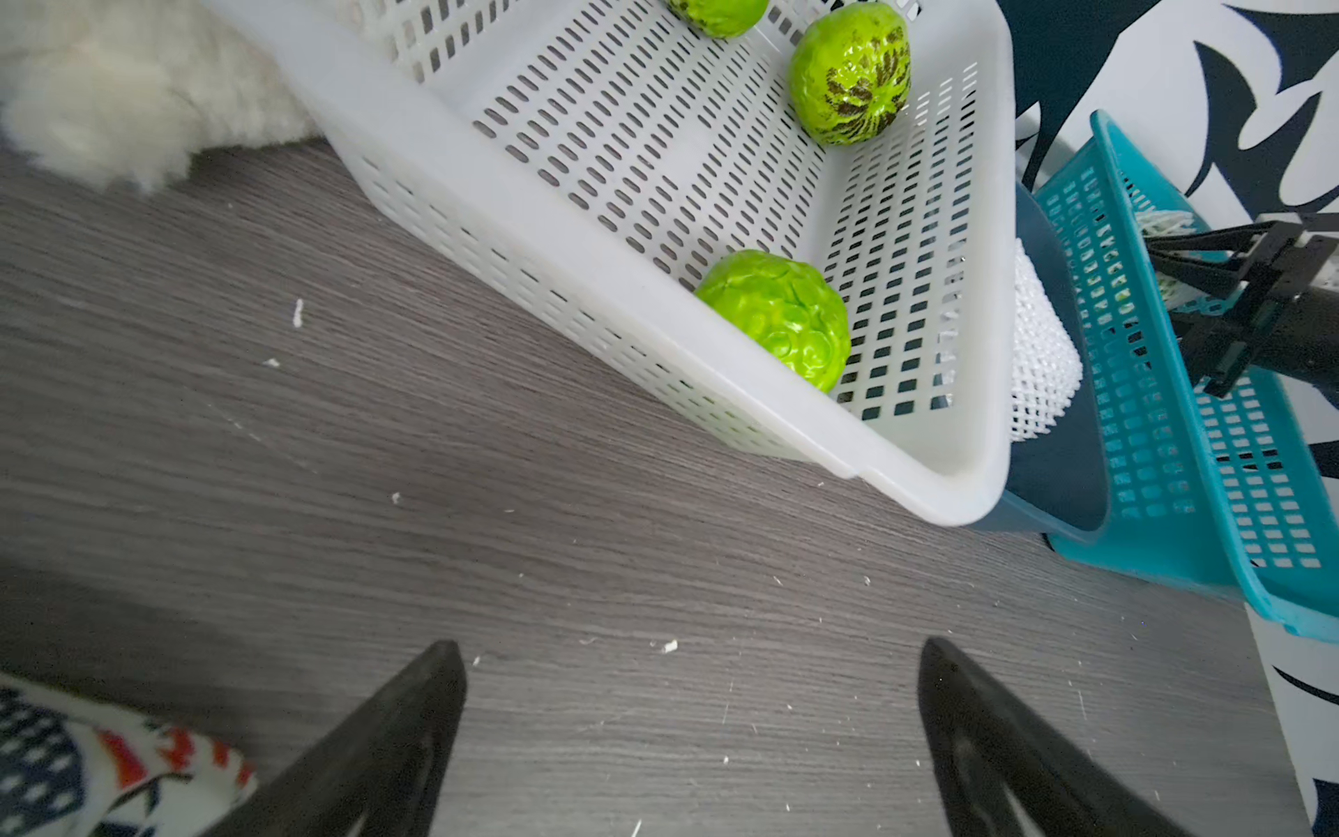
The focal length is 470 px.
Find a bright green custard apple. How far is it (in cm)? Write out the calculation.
Location: (774, 294)
Opposite edges: (724, 258), (849, 354)
Size in the image = sqrt((849 - 724)**2 + (354 - 258)**2) = 158 px
Real size ~ 6.1 cm
Depth = focal length * real size / size in the image = 470 * 6.1 / 158 = 18.1 cm
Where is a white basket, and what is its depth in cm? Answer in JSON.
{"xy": [583, 146], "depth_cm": 23.5}
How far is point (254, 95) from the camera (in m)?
0.136
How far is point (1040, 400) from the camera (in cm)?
26.1
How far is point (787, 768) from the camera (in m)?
0.198
